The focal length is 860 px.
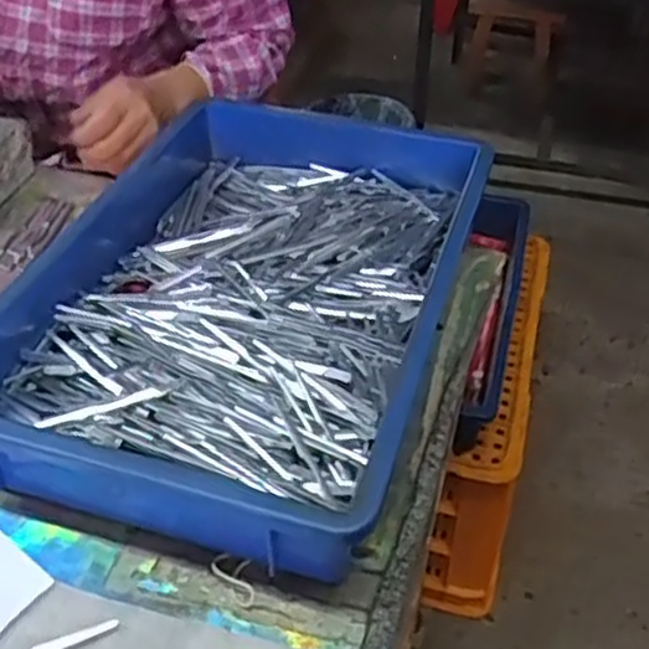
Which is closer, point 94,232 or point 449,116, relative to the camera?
point 94,232

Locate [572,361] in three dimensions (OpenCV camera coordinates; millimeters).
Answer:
(387, 57, 1342)

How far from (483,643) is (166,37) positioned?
2.599 feet

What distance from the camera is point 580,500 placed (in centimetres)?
118.5

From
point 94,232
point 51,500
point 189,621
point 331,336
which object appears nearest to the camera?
point 189,621

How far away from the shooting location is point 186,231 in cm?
73.5

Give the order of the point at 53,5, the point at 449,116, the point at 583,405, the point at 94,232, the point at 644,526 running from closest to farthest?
the point at 94,232
the point at 53,5
the point at 644,526
the point at 583,405
the point at 449,116

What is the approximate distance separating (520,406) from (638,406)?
0.389 m

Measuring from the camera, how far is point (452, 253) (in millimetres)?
713

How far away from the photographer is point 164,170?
0.823 m

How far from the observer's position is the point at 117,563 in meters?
0.513

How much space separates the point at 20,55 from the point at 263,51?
24.7 centimetres

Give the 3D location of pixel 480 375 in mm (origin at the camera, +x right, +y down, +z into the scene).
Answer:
(181, 58, 998)

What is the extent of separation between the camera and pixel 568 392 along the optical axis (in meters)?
1.302

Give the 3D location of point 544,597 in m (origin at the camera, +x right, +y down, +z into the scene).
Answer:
(0.272, 0.336, 1.087)

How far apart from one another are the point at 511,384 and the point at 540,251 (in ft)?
0.839

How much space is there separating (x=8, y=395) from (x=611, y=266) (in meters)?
1.167

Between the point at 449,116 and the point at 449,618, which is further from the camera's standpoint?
the point at 449,116

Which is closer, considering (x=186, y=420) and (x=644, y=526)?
(x=186, y=420)

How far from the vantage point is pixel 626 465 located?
3.983ft

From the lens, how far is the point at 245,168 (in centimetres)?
80.5

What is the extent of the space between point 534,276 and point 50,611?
82.1cm

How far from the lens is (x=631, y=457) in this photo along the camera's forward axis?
48.09 inches
